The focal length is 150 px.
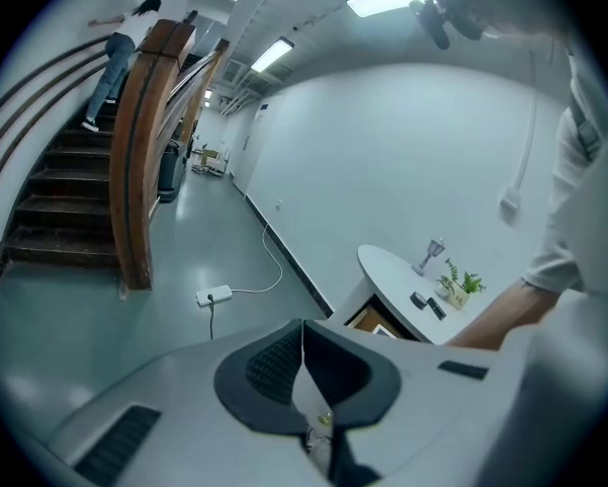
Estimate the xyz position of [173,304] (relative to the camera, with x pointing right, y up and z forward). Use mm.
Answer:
(-773, -359, 706)

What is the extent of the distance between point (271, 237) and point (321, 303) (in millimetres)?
1040

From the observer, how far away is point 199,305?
2.610 feet

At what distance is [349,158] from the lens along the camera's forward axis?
109.7 centimetres

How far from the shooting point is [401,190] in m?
0.820

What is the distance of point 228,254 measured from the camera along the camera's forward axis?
1300mm

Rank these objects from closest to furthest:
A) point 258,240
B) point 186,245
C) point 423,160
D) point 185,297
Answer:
point 423,160 < point 185,297 < point 186,245 < point 258,240

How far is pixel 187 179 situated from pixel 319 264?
9.570ft

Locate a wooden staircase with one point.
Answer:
[70, 178]

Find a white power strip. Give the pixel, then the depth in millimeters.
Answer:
[214, 293], 895 millimeters

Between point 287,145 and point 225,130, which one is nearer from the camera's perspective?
point 287,145

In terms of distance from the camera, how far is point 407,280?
456mm

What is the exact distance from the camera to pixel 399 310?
10.94 inches

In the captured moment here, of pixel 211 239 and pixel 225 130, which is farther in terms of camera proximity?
pixel 225 130

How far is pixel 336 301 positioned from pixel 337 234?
0.532 m

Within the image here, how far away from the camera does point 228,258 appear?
1262mm

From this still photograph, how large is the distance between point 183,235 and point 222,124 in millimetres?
4406

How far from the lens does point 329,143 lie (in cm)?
125.5

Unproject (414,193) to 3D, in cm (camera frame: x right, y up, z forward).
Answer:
(64.6, 29.2, 76.1)
